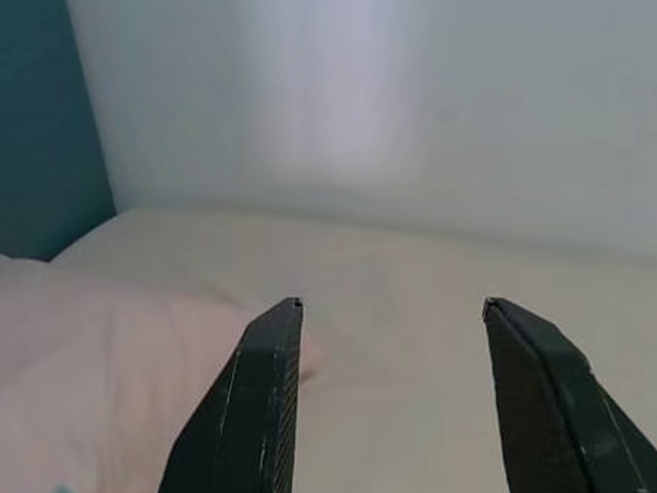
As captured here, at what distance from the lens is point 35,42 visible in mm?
827

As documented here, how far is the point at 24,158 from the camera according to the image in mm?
827

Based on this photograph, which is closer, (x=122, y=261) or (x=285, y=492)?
(x=285, y=492)

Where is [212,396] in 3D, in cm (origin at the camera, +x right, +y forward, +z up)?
(-1.5, 8.0, -2.0)

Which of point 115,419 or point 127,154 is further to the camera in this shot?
point 127,154

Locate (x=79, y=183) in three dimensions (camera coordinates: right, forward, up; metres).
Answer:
(-0.386, 0.939, 0.097)

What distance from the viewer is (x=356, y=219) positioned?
35.90 inches

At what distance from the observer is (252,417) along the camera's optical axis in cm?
7.6

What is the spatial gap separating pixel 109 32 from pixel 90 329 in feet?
1.82

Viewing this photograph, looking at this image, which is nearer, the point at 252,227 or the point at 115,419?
the point at 115,419

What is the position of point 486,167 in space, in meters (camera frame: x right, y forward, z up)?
(0.214, 0.817, 0.107)

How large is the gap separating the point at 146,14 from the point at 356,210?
413 mm

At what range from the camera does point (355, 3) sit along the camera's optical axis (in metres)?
0.78

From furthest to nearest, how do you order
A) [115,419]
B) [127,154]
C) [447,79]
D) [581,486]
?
1. [127,154]
2. [447,79]
3. [115,419]
4. [581,486]

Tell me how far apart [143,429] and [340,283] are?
0.35 metres

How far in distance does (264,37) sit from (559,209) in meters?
0.47

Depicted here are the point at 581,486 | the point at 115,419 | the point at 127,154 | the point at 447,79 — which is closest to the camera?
the point at 581,486

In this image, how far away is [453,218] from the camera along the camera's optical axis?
2.827 ft

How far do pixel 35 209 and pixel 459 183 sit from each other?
596 millimetres

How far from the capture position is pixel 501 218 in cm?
84.0

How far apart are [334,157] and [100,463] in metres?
0.56

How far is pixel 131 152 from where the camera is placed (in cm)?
97.4

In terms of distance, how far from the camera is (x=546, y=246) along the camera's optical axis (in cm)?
82.9
